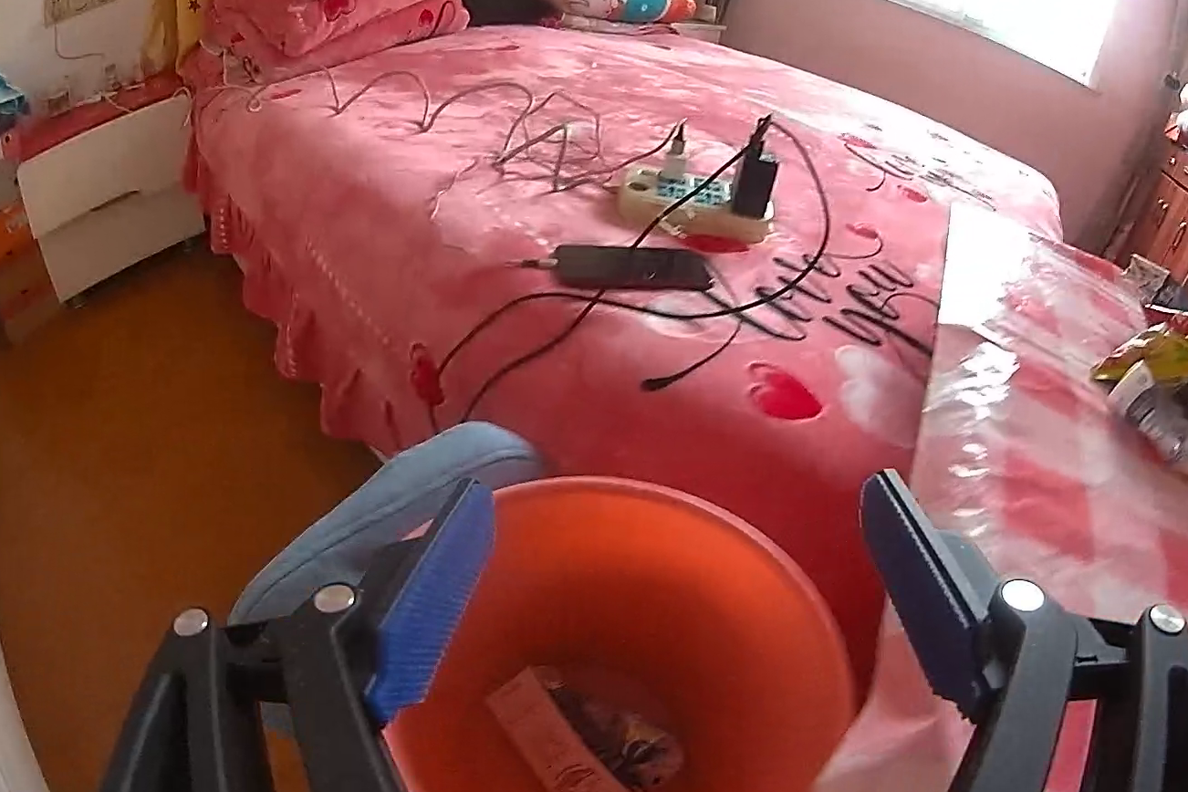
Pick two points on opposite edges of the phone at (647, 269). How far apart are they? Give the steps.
True size: about 14.4 cm
Edge pixels: (553, 265), (710, 272)
Size in the image = sqrt((710 - 553)^2 + (272 - 265)^2) = 157 px
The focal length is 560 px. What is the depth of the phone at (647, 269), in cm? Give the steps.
Distance = focal length * true size / size in the image = 560 * 14.4 / 157 = 51.4 cm
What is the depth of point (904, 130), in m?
1.289
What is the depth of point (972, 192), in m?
0.942
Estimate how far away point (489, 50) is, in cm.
122.0
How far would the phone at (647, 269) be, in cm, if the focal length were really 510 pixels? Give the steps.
Distance = focal length * true size / size in the image = 510 * 14.4 / 157 = 46.8 cm
